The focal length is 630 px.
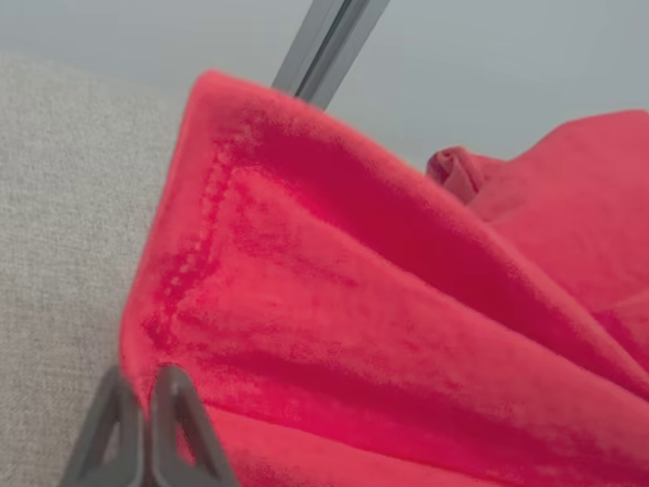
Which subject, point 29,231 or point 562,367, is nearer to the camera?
point 562,367

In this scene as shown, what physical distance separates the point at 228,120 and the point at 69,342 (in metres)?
0.07

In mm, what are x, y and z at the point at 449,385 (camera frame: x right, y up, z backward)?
(23, -27, -126)

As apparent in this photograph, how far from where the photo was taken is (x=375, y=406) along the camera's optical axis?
126 millimetres

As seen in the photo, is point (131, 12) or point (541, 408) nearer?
point (541, 408)

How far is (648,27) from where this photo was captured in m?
0.71

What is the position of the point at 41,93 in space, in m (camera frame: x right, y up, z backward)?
(-0.110, 0.060, -0.236)

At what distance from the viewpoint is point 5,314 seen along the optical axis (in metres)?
0.14

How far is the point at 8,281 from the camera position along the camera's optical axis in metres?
0.15

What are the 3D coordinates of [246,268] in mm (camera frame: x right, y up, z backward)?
(-14, -5, -120)

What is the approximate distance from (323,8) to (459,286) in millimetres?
505

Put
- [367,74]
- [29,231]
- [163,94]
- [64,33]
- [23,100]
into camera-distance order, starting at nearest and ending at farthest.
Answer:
[29,231]
[23,100]
[163,94]
[64,33]
[367,74]

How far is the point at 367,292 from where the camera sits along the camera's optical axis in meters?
0.12

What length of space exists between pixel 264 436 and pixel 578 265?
93 mm

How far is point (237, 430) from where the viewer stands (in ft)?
0.38

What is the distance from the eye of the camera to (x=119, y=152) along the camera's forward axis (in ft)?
0.73

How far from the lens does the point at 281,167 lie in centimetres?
12.2

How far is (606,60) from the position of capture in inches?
28.67

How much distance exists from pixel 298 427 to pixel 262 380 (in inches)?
0.47

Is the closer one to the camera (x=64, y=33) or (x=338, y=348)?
(x=338, y=348)

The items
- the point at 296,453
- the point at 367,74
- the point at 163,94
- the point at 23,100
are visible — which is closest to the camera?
the point at 296,453

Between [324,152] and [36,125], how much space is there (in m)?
0.14

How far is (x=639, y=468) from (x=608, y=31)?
649mm
